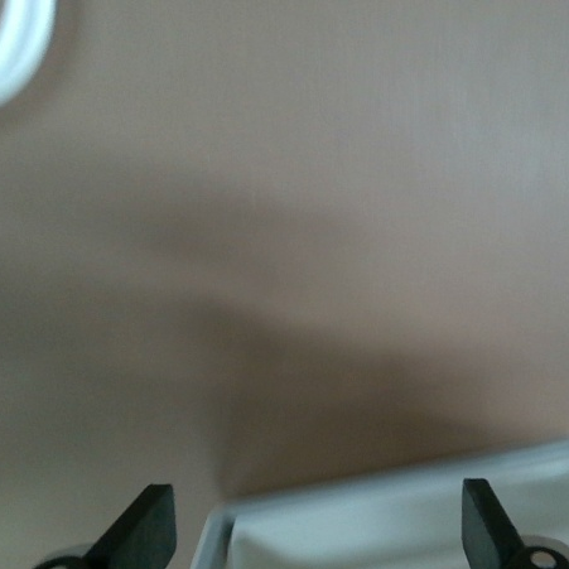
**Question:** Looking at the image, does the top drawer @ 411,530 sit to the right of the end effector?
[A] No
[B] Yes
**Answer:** [B]

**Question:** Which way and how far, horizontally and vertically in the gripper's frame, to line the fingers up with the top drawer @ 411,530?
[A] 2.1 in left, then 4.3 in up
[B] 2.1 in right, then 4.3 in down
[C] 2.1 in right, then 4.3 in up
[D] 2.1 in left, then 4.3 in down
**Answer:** [B]

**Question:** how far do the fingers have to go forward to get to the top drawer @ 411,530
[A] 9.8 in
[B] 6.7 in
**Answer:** [B]

